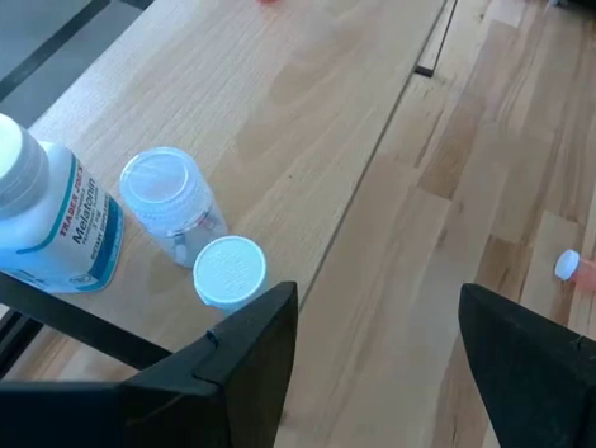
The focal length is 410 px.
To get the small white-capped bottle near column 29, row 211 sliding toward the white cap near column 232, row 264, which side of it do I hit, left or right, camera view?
left
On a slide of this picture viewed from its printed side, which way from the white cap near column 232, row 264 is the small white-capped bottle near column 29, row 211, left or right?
left
